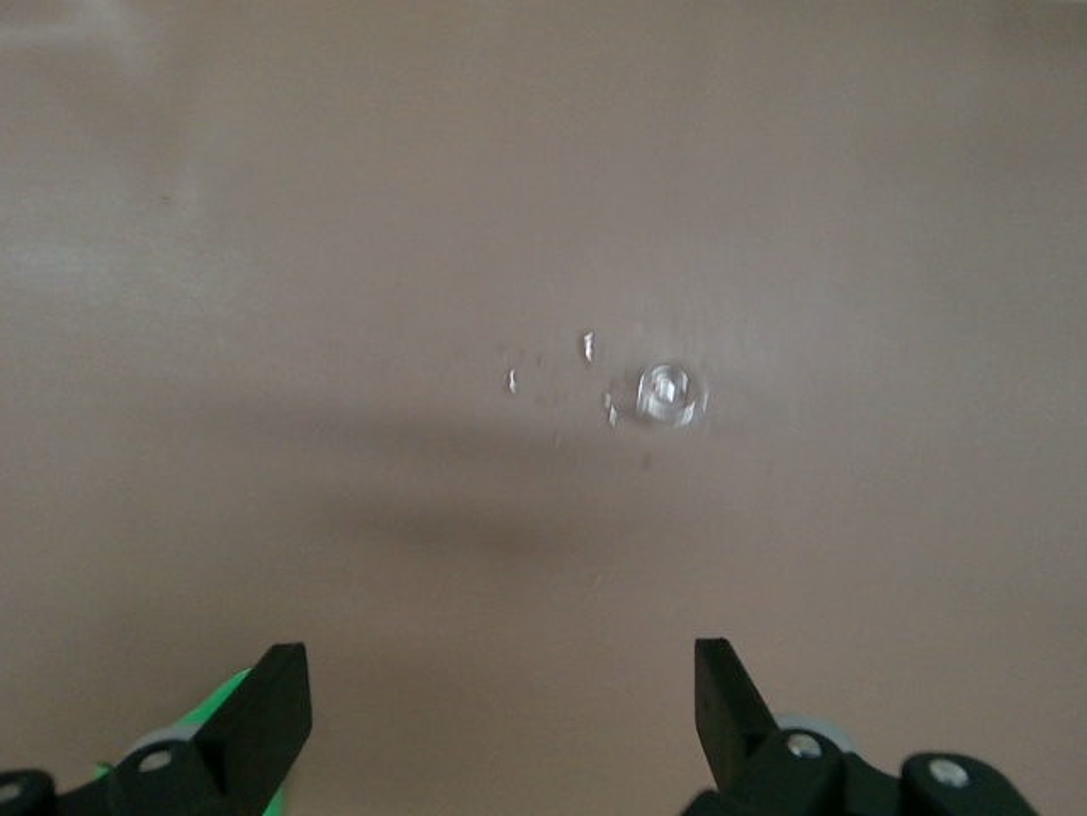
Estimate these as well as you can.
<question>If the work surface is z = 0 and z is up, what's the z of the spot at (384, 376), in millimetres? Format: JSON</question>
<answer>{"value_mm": 0}</answer>
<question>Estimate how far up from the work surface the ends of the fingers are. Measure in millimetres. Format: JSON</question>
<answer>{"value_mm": 393}</answer>
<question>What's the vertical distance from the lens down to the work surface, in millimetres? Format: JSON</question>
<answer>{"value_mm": 552}</answer>
